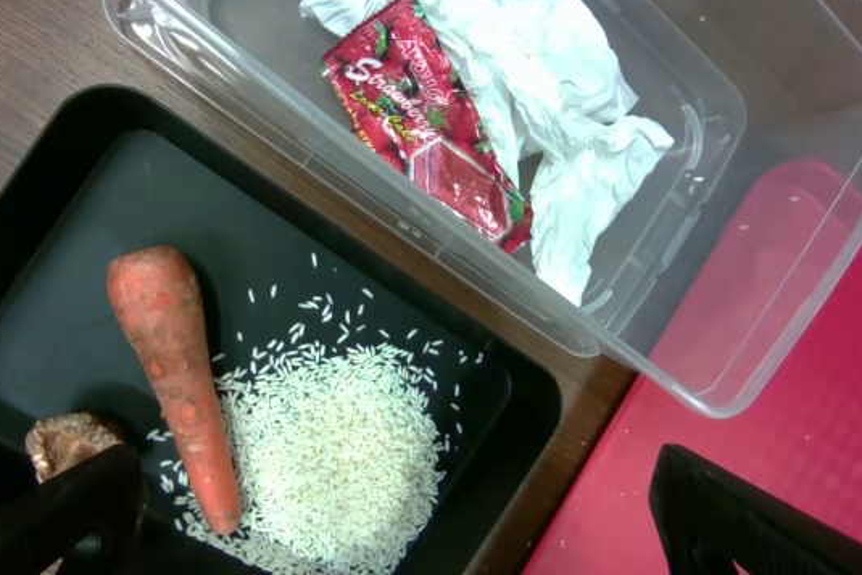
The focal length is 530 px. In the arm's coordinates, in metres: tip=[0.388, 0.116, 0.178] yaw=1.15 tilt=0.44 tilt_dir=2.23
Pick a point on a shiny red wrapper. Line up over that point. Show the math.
Shiny red wrapper: at (424, 131)
Going straight down, the gripper lands at: (323, 325)
Offset right in the picture ~ 0.049 m
Offset up in the picture ~ 0.099 m
Picture right, in the arm's axes = (cos(yaw), sin(yaw)) = (cos(1.15), sin(1.15)) = (0.408, 0.913)
Picture up, in the arm's axes = (-sin(yaw), cos(yaw)) = (-0.913, 0.408)
Move = offset right * picture right + offset up * picture up = 0.049 * (0.408, 0.913) + 0.099 * (-0.913, 0.408) = (-0.070, 0.085) m
Goal = tip + move = (0.388, 0.116) + (-0.070, 0.085) = (0.318, 0.201) m
Distance to move = sqrt((-0.070)**2 + 0.085**2) = 0.110 m
Lined up before moving (within 0.02 m)? 0.110 >= 0.02, so no
